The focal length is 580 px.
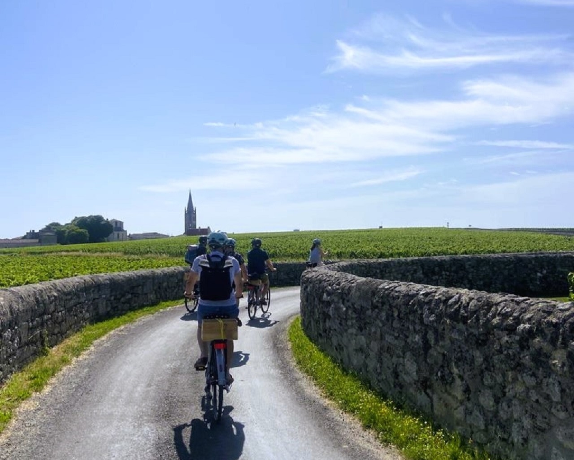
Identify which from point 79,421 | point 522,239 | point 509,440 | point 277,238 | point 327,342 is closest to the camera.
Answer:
point 509,440

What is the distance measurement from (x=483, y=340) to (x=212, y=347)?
3.60 metres

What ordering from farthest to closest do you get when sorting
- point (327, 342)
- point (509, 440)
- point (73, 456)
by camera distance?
point (327, 342) > point (73, 456) > point (509, 440)

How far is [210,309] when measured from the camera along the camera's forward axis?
7.99m

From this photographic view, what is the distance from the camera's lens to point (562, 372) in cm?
464

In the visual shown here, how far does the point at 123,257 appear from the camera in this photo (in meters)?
48.7

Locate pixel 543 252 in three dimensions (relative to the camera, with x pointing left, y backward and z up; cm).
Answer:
(-1169, -2647, -102)

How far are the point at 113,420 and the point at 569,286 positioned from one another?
2118 centimetres

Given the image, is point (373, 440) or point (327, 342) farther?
point (327, 342)

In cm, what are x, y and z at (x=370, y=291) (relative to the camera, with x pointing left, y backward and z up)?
(-127, -884, -94)

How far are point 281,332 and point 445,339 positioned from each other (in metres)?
8.42

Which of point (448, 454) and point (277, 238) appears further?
point (277, 238)

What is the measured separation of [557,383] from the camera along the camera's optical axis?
15.5 ft

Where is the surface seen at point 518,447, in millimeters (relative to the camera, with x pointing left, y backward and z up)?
(-2083, -5211, -1951)

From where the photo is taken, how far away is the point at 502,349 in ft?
17.9

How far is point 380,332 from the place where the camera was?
8.41m

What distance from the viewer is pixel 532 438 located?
502cm

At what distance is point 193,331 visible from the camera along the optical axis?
14500mm

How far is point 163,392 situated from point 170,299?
13176mm

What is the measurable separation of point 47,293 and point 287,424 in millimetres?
6889

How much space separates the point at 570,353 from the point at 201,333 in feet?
15.1

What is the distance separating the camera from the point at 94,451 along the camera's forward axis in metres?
6.53

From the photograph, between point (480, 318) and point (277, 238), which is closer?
point (480, 318)
